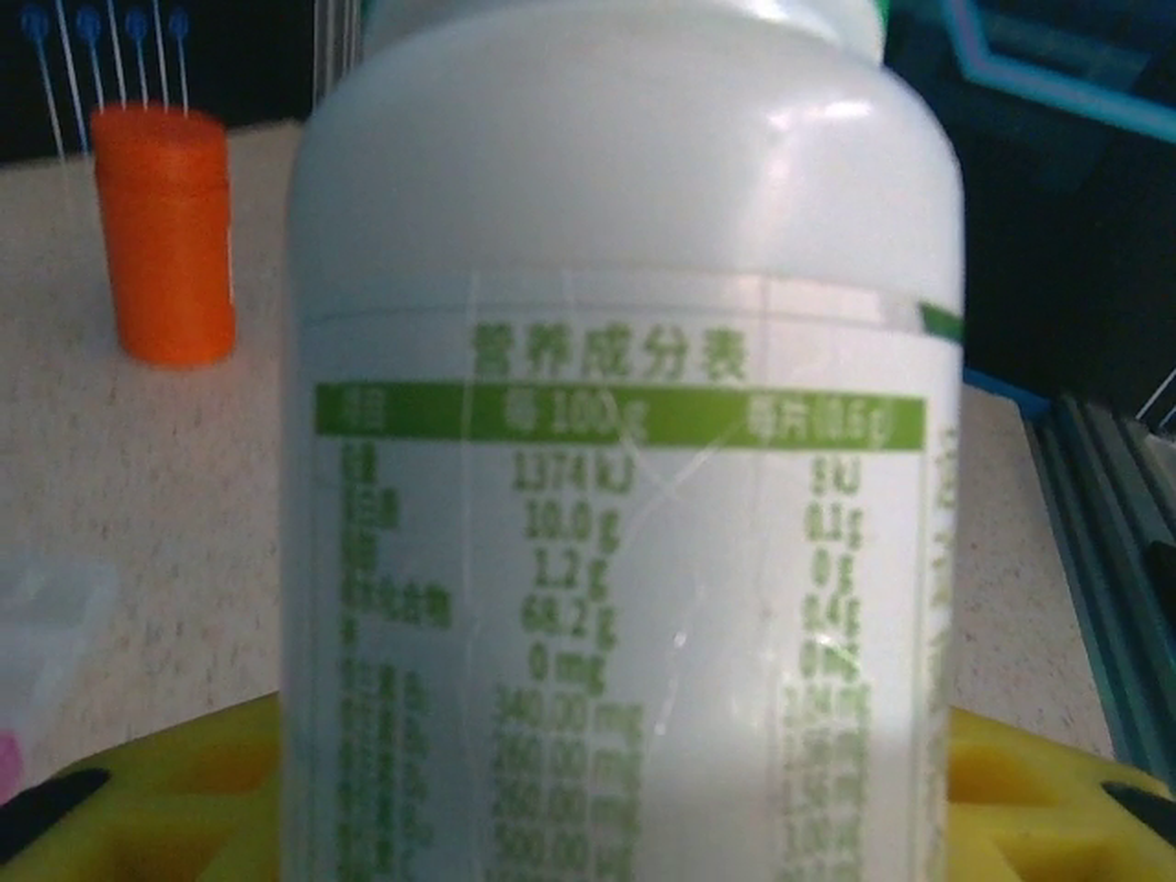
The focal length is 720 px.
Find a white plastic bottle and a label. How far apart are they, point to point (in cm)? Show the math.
White plastic bottle: at (627, 276), depth ≈ 4.5 cm
Label: at (627, 537), depth ≈ 4.5 cm
Offset in the image plane ≈ 1.6 cm
Depth offset = 4.5 − 4.5 = 0.0 cm
Total distance = √(offset in the image plane² + depth offset²) = √(1.6² + 0.0²) = 1.6 cm
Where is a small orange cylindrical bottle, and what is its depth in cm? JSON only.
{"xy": [160, 160], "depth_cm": 29.2}
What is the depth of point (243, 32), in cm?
59.9
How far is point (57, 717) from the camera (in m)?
0.207
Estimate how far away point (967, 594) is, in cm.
35.3
